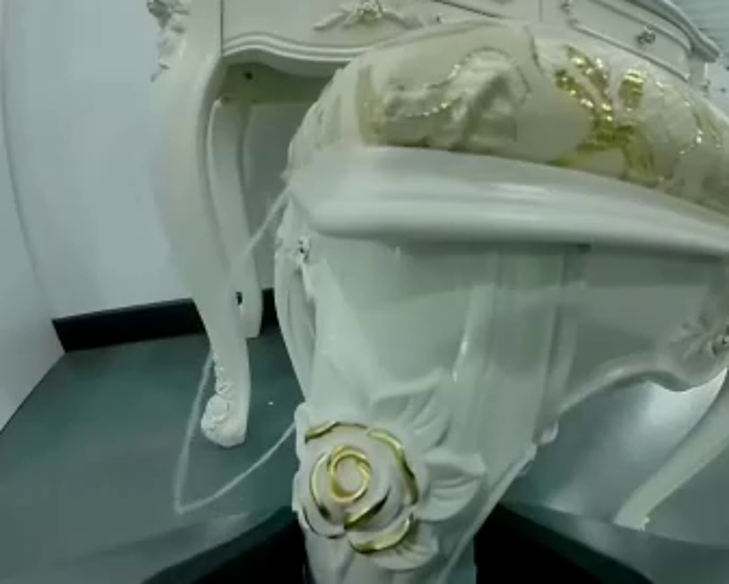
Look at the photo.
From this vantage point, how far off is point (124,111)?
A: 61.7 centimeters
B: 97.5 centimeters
A

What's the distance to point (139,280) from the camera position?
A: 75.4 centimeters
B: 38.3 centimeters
A

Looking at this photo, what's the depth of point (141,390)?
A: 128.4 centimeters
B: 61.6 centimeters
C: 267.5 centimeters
B

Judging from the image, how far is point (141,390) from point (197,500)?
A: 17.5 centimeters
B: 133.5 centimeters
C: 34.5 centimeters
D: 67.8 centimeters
C

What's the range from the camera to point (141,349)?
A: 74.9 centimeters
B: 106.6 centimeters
A

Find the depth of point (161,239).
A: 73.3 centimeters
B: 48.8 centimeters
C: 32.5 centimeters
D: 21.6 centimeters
A

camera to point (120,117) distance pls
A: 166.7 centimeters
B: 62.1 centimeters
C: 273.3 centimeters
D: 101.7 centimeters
B

